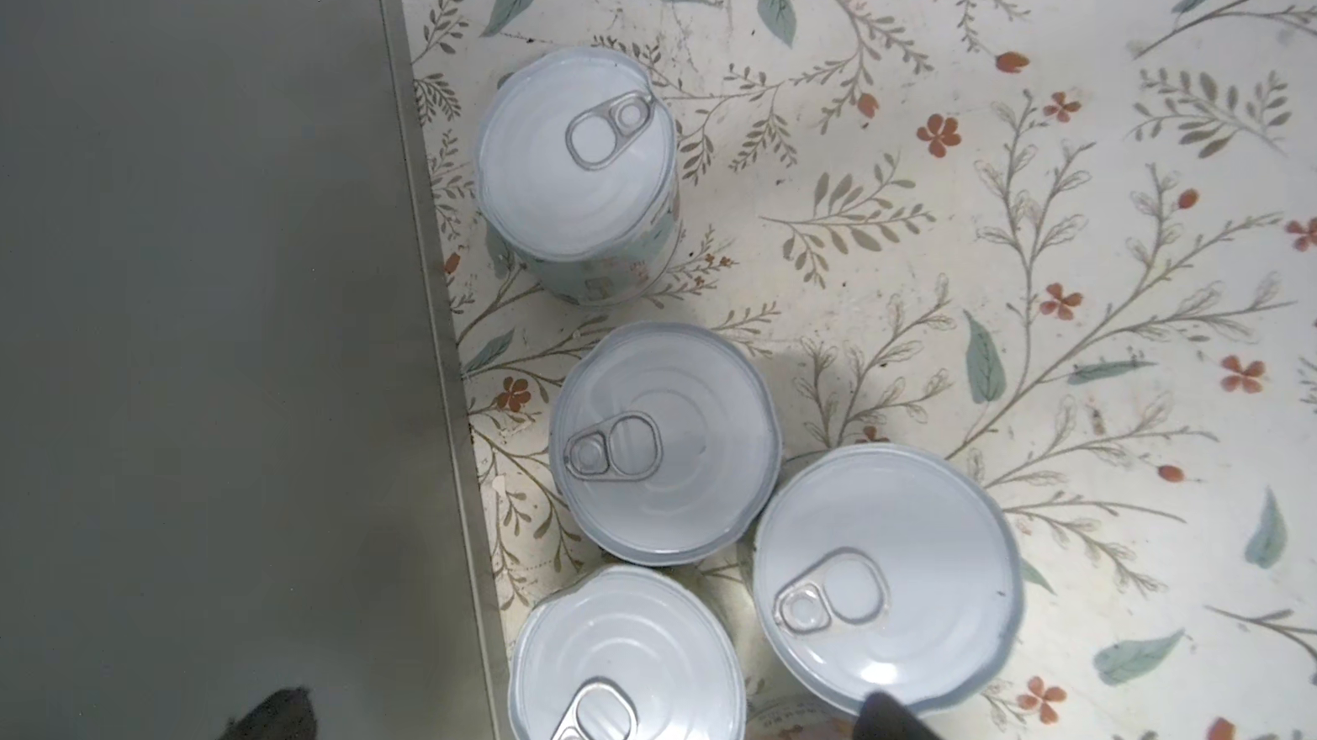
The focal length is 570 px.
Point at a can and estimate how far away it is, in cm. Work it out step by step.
Pixel: (574, 135)
Edge pixels: (475, 176), (676, 176)
Size in the image = 676 - 475 = 201 px
True size ≈ 7.4 cm
Depth = focal length · true size / size in the image = 570 · 7.4 / 201 = 21.0 cm
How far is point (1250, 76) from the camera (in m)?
0.218
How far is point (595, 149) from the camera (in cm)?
20.3
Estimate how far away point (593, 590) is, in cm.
18.4
